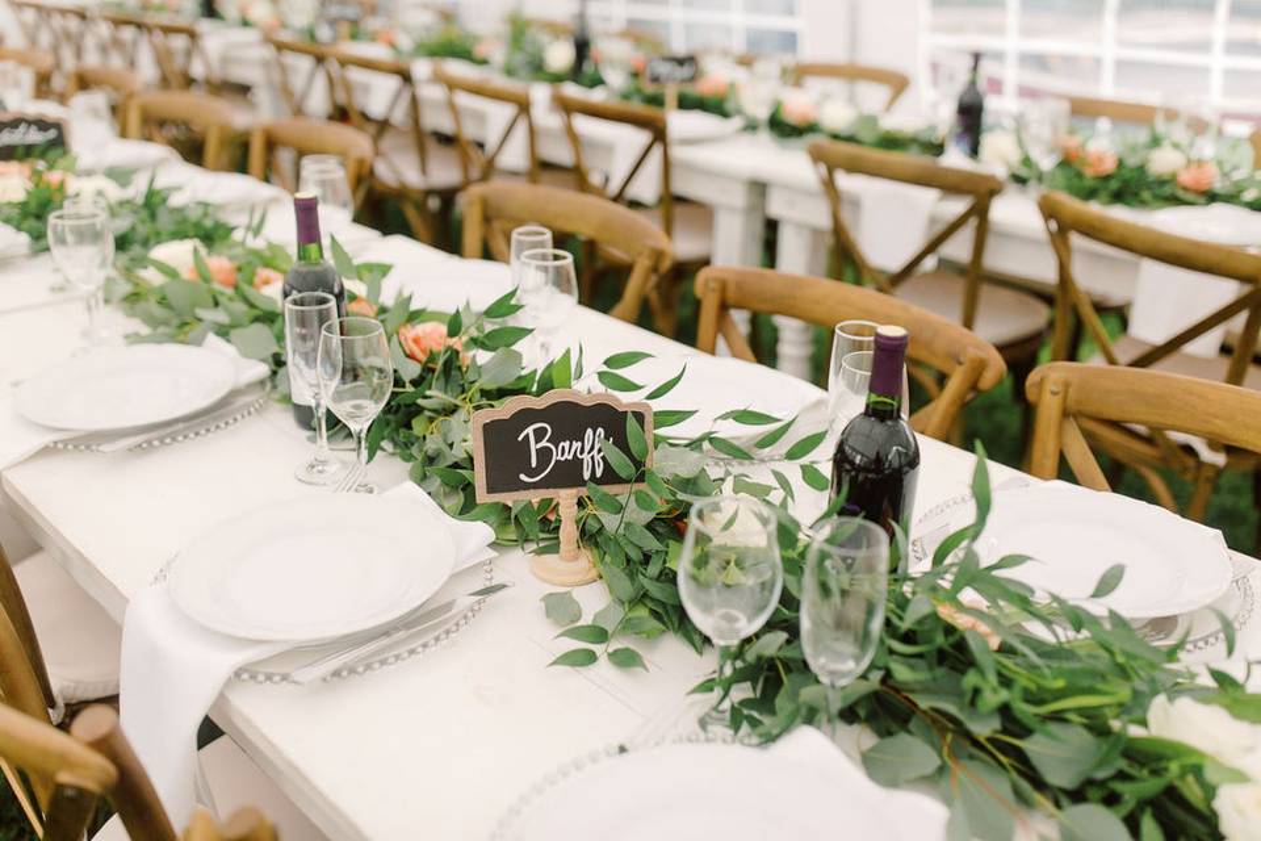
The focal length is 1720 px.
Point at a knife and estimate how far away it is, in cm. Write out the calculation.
Position in the image: (394, 636)
Edges: (289, 678), (507, 586)
Apparent size = sqrt((507 - 289)**2 + (678 - 586)**2) = 237 px
Real size ~ 20.7 cm
Depth = focal length * real size / apparent size = 1720 * 20.7 / 237 = 150.2 cm
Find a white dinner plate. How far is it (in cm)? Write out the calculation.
Position in the image: (1093, 548)
Edges: (928, 517), (1230, 574)
Apparent size = sqrt((1230 - 928)**2 + (574 - 517)**2) = 307 px
Real size ~ 29.1 cm
Depth = focal length * real size / apparent size = 1720 * 29.1 / 307 = 163.0 cm
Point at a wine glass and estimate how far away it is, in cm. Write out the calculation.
Position in the image: (730, 577)
Edges: (720, 724), (736, 498)
Apparent size = sqrt((736 - 720)**2 + (724 - 498)**2) = 227 px
Real size ~ 17.8 cm
Depth = focal length * real size / apparent size = 1720 * 17.8 / 227 = 134.9 cm
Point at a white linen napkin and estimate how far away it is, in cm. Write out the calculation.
Position in the image: (206, 664)
Edges: (122, 727), (443, 511)
Apparent size = sqrt((443 - 122)**2 + (727 - 511)**2) = 387 px
Real size ~ 33.0 cm
Depth = focal length * real size / apparent size = 1720 * 33.0 / 387 = 146.7 cm
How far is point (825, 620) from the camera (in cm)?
130.2
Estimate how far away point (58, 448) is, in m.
1.843
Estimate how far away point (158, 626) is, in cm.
149.4
